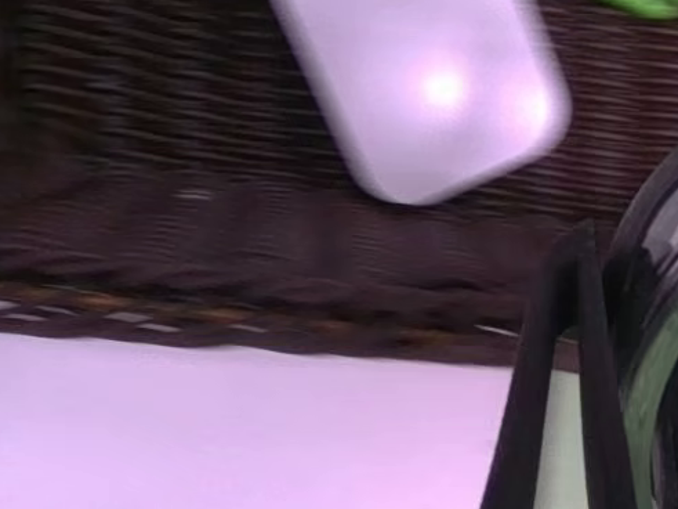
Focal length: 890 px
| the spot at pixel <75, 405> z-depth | 291 millimetres. |
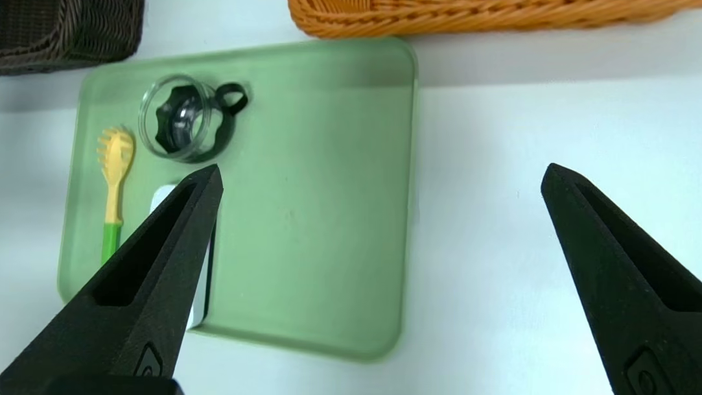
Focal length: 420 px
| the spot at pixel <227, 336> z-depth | 377 millimetres. |
